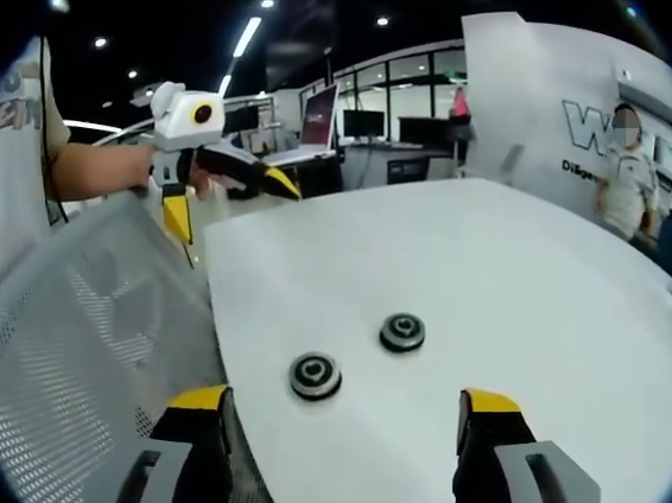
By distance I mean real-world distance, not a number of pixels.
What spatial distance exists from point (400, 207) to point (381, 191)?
0.15 meters

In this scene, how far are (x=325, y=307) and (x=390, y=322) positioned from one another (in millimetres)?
81

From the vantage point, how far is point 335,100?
0.68m

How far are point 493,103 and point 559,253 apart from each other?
7.075ft

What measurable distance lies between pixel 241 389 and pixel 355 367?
0.344 ft

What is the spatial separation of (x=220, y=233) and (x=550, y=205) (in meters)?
1.12

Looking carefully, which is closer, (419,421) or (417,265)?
(419,421)

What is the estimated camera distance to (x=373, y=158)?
2068mm

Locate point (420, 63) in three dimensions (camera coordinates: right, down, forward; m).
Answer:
(1.152, -2.669, 2.656)

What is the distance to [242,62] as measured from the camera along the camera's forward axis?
2.90 meters

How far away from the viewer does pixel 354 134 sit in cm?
242.3

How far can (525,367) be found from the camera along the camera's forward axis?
7.06 inches

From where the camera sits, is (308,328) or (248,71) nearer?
(308,328)

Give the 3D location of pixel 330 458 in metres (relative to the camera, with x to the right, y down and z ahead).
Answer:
(-0.005, 0.145, 0.133)

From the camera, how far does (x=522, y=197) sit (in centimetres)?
77.5

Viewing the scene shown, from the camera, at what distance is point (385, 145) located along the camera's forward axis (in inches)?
86.23

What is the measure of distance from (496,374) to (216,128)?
386mm

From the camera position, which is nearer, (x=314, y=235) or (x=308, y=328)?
(x=308, y=328)

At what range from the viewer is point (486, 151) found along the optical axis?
1.95 metres

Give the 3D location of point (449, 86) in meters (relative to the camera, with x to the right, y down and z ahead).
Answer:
(1.443, -2.191, 2.517)

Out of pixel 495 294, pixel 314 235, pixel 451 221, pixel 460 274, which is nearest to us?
pixel 495 294

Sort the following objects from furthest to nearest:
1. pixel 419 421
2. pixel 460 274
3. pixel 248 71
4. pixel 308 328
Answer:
pixel 248 71 → pixel 460 274 → pixel 308 328 → pixel 419 421

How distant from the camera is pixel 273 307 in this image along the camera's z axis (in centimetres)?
28.4
